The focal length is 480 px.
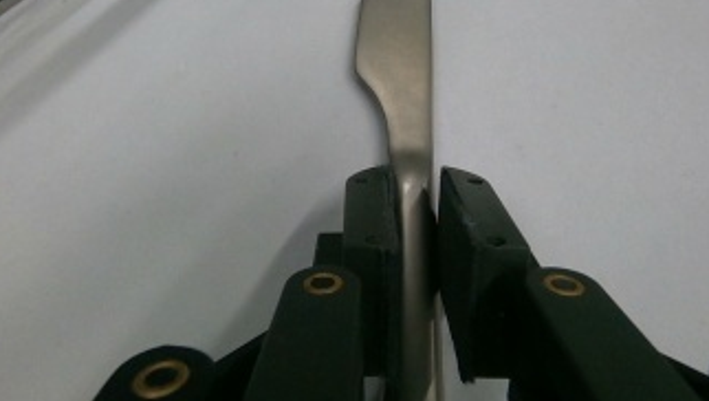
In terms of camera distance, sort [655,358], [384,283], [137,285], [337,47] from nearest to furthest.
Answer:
[655,358]
[384,283]
[137,285]
[337,47]

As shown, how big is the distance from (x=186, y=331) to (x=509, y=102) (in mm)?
100

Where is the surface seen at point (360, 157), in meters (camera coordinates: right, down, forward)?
(0.001, -0.011, 0.118)

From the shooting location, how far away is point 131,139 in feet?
0.406

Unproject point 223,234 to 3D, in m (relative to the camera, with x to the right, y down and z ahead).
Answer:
(-0.031, 0.008, 0.115)

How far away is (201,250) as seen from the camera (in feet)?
0.373

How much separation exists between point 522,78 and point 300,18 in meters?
0.067

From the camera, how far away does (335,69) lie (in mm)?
132

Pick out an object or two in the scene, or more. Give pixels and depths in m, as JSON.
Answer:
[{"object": "knife", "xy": [397, 80], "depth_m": 0.122}]

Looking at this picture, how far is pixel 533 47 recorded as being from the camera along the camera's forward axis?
0.136m

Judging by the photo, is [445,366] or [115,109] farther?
[115,109]

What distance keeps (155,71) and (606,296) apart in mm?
121

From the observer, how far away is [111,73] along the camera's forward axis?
0.131 meters

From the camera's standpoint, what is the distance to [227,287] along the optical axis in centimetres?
11.1

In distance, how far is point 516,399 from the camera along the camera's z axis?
0.074m

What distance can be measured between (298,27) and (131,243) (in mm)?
74

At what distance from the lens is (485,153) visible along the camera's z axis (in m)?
0.124

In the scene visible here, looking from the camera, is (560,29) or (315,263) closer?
(315,263)
